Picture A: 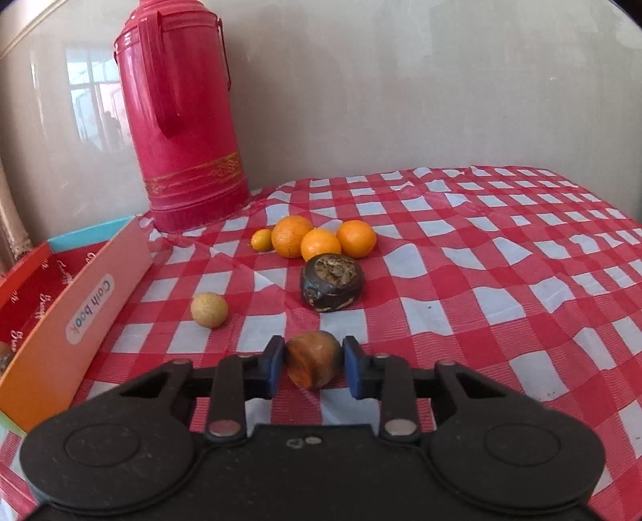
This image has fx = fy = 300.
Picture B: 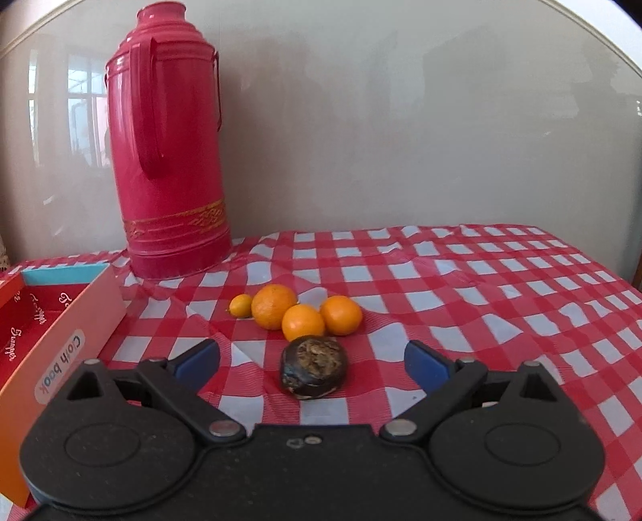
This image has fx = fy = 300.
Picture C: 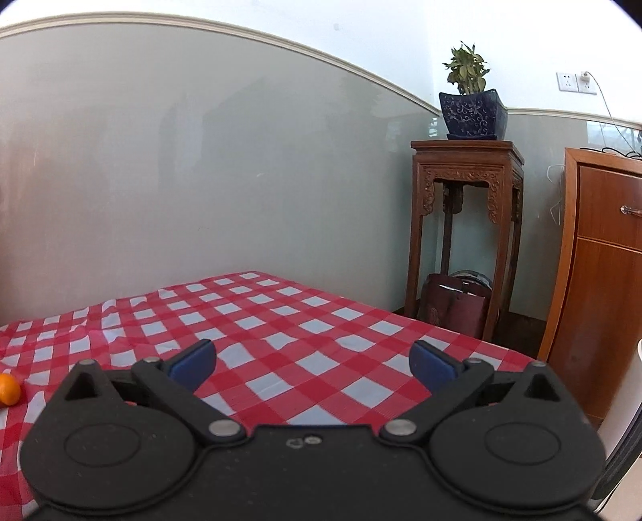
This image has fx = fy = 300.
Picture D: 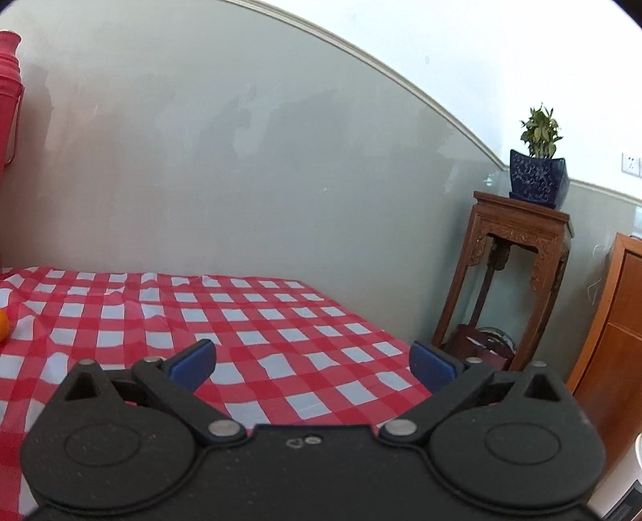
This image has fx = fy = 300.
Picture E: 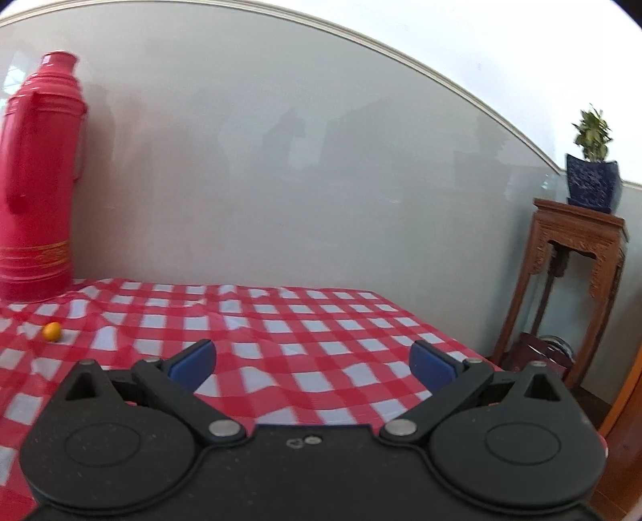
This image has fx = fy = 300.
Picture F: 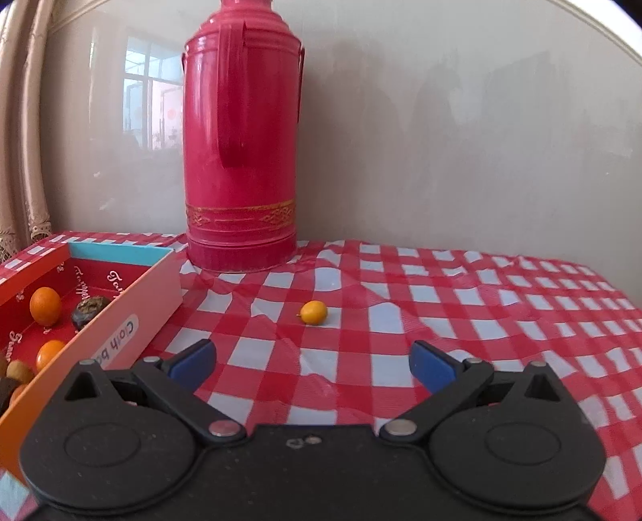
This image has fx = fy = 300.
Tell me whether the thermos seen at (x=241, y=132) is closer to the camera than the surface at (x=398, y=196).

yes

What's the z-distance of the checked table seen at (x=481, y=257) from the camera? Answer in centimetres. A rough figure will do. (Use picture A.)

22

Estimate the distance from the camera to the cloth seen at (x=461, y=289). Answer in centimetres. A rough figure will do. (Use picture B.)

29

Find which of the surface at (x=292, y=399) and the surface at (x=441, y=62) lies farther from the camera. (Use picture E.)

surface at (x=441, y=62)

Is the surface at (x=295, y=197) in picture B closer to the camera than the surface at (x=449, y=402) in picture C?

no

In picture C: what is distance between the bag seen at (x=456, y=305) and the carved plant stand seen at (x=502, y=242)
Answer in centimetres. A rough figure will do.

23

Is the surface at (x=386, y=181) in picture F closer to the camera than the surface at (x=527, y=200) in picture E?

yes

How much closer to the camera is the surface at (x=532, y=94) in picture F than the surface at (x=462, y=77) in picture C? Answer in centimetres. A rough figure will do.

38

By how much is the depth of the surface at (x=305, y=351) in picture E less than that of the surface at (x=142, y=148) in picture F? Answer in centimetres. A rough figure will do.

10

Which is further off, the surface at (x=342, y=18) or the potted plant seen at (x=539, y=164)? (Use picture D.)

potted plant seen at (x=539, y=164)

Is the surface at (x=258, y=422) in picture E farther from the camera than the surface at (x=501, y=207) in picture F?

no

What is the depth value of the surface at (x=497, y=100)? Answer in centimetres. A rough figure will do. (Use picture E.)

67

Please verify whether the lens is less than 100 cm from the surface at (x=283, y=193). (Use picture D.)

yes

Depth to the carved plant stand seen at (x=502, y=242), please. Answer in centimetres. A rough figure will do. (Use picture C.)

67

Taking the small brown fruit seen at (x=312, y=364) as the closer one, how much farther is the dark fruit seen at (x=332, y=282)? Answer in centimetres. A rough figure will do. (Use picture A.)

7

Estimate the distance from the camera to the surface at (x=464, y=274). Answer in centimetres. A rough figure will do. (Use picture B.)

31

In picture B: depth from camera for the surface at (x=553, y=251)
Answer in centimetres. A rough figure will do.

37

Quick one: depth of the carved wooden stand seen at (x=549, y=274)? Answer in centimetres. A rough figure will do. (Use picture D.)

60

